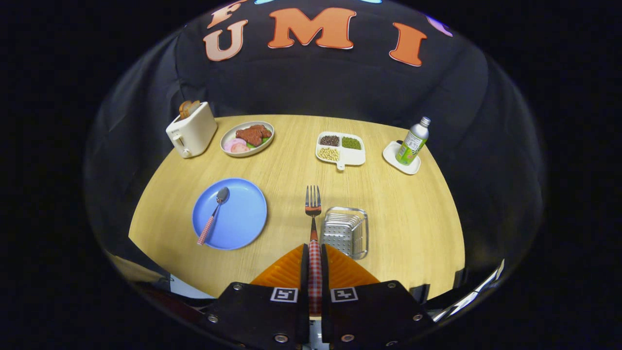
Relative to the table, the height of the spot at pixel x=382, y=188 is 0 mm.
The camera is 339 mm above the table.
